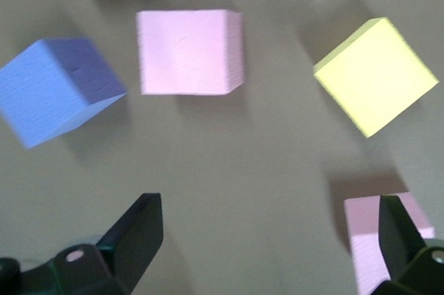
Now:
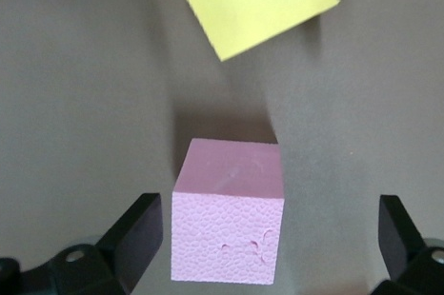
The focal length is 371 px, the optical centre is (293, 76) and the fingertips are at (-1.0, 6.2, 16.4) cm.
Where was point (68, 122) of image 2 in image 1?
[256, 205]
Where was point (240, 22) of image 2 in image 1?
[376, 109]
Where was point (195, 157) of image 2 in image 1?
[355, 212]
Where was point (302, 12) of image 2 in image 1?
[416, 95]
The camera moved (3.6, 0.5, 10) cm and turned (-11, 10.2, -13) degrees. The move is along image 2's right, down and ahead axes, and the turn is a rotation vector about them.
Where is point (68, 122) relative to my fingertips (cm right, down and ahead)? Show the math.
Same point in image 1: (256, 205)
Lens distortion: small
Without the rotation = (256, 205) rotated by (11, -10.2, 13) degrees = (171, 114)
Disparity in x = 171 - 68 = 103 px
Pixels from centre = 171 - 293 = -122 px
Depth = (focal length * move right - pixels from centre * move ahead) / disparity = (371 * 3.6 - (-122) * 10) / 103 = (1335.6 - (-1220)) / 103 = 2555.6 / 103 = 24.8 cm
Right of the camera: about -15.2 cm
Down from the camera: about 3.1 cm
From the fingertips = (right, down, depth) - fingertips = (-15.2, 3.1, 24.8) - (-1.0, 6.2, 16.4) = (-14.2, -3.1, 8.4) cm
If I closed now, would that point be between the fingertips? no
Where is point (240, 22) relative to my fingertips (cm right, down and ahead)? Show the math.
Same point in image 1: (376, 109)
Lens distortion: small
Without the rotation = (376, 109) rotated by (11, -10.2, 13) degrees = (308, 48)
Disparity in x = 308 - 240 = 68 px
Pixels from centre = 308 - 293 = 15 px
Depth = (focal length * move right - pixels from centre * move ahead) / disparity = (371 * 3.6 - 15 * 10) / 68 = (1335.6 - 150) / 68 = 1185.6 / 68 = 17.4 cm
Right of the camera = (x - centre x) * depth / focal length = (240 - 293) * 17.4 / 371 = -2.5 cm
Down from the camera = (y - centre y) * depth / focal length = (22 - 76) * 17.4 / 371 = -2.5 cm
From the fingertips = (right, down, depth) - fingertips = (-2.5, -2.5, 17.4) - (-1.0, 6.2, 16.4) = (-1.5, -8.7, 1.0) cm
If I closed now, would that point be between the fingertips? no
